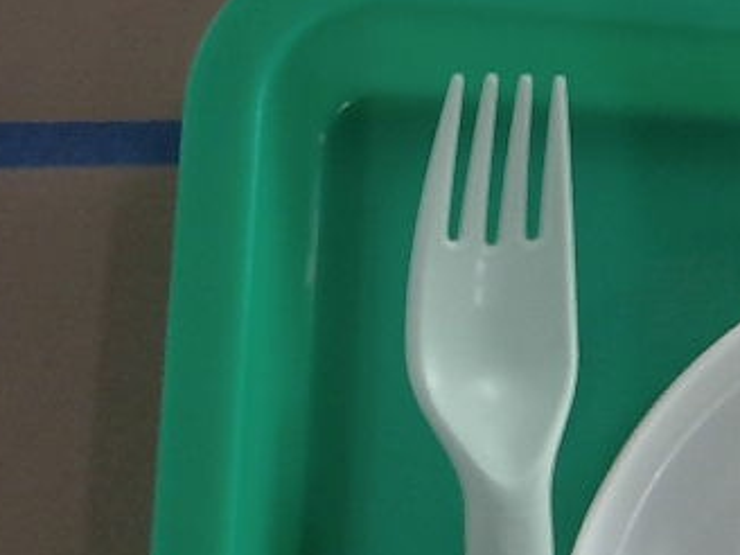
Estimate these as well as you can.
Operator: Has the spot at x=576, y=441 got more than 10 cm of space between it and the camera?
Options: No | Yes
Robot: Yes
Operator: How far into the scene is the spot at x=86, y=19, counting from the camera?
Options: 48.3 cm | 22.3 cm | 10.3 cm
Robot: 22.3 cm
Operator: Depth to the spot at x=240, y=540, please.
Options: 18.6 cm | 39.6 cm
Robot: 18.6 cm
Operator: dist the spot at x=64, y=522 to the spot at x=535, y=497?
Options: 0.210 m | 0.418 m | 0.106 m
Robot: 0.106 m
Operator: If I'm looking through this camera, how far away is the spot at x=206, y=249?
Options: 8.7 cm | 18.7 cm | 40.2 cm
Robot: 18.7 cm
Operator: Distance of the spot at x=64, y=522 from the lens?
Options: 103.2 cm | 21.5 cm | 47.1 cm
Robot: 21.5 cm
